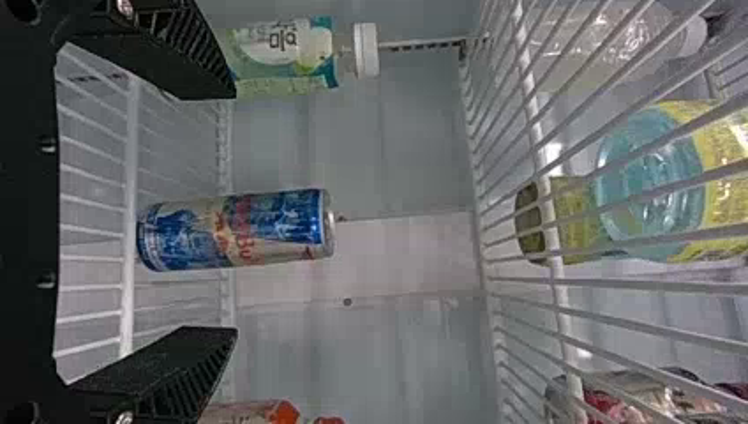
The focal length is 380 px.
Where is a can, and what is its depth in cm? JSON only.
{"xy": [246, 230], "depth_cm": 25.7}
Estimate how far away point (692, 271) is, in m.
0.416
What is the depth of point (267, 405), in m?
0.270
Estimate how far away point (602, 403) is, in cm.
23.3
